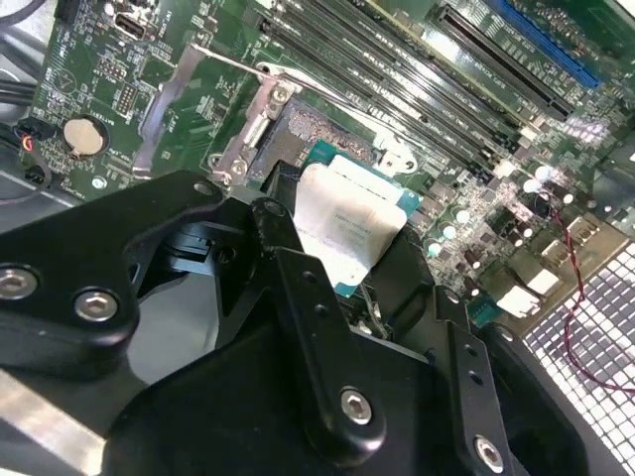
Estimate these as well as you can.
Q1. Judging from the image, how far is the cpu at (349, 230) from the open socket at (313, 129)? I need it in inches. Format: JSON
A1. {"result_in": 3.3}

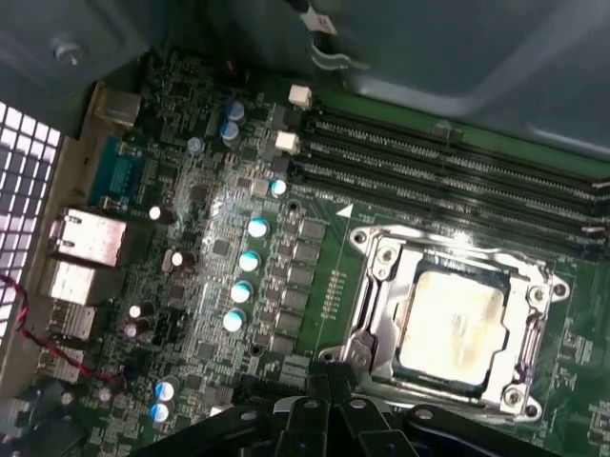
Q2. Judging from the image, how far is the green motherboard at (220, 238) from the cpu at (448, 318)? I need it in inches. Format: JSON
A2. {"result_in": 4.2}

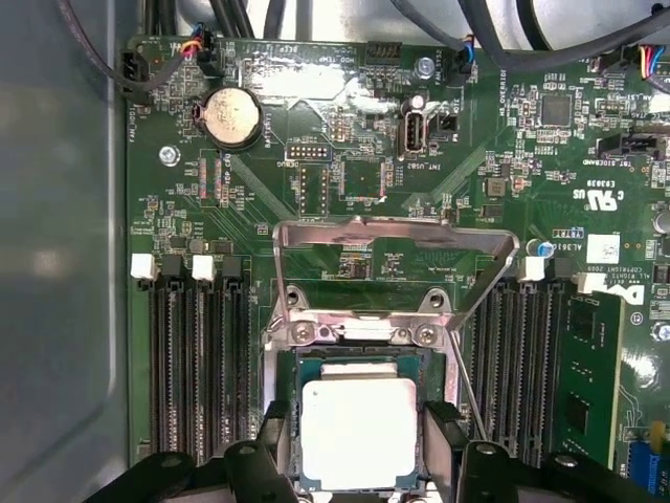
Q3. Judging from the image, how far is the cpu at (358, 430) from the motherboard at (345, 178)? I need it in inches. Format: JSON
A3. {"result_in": 3.7}

